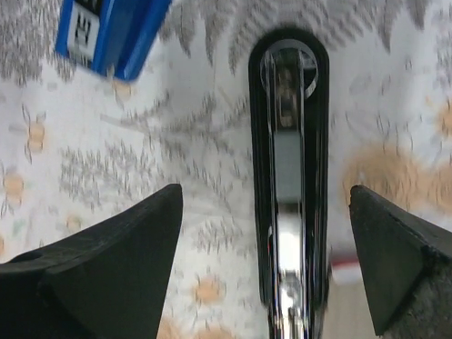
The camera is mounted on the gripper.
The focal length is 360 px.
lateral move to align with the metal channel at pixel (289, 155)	1.1cm to the right
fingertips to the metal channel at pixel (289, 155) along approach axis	2.1cm
